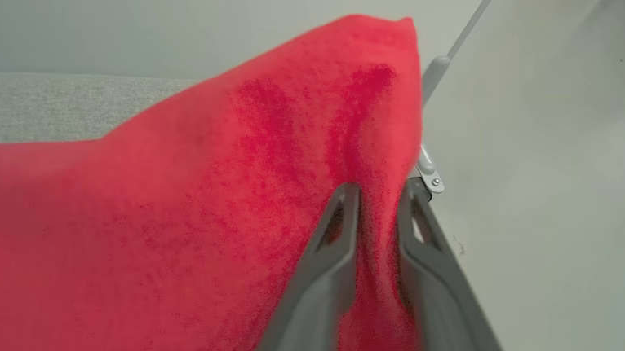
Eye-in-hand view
**Which is farther from the spot the photo was taken from, the point at (38, 11) or the point at (70, 97)?**
point at (38, 11)

**Next, the distance between the point at (465, 7) and the point at (242, 37). In centimetres, please. Digits only.**
37.6

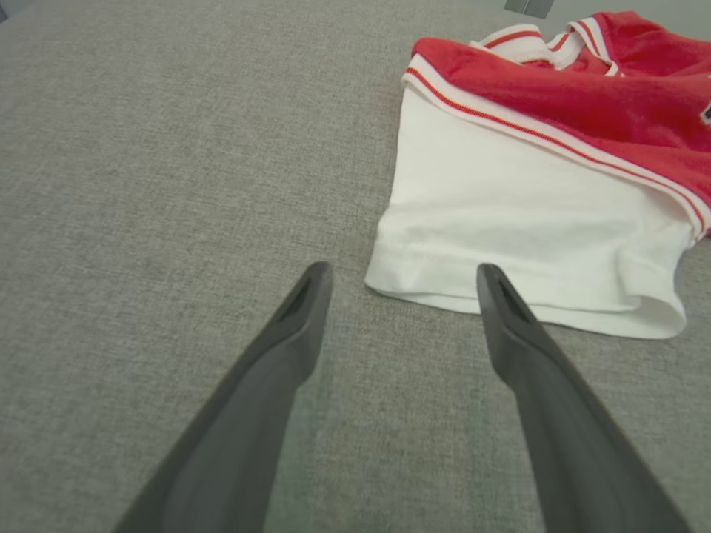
**Which is farther from the spot the photo was taken from, the point at (30, 78) or the point at (42, 144)?**
point at (30, 78)

**Next, the distance between the point at (42, 144) and the garment at (586, 149). In centimetres, please. Digits only.**
24.7

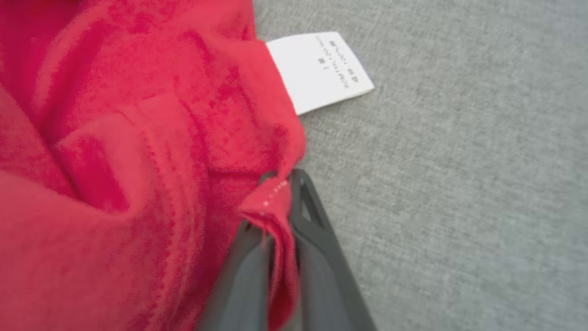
**Which is farther from the spot the photo was taken from, the red garment at (67, 168) or the white care label at (321, 72)?**
white care label

**Next, the distance between the white care label at (321, 72) and the red garment at (67, 168). In centimetres, please. Digits only.**
8.7

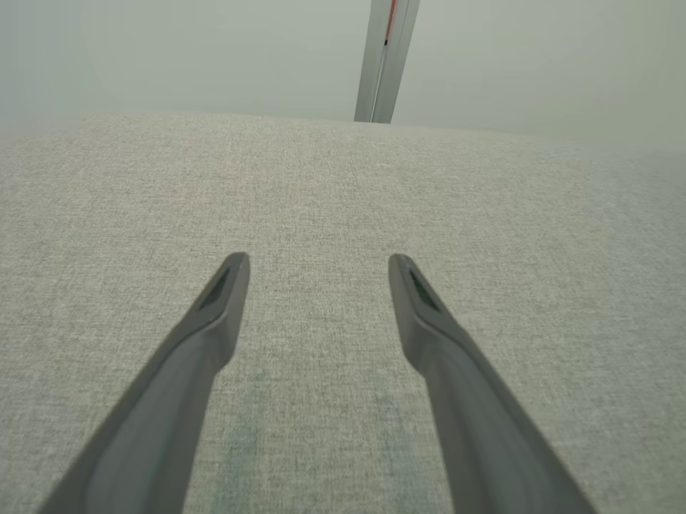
**Which is farther from the spot the photo was taken from, the metal post at (384, 61) or the point at (296, 395)?**
metal post at (384, 61)

**Next, the distance between the point at (294, 88) and the metal post at (384, 61). In centimetres, please. Digits only.**
16.2

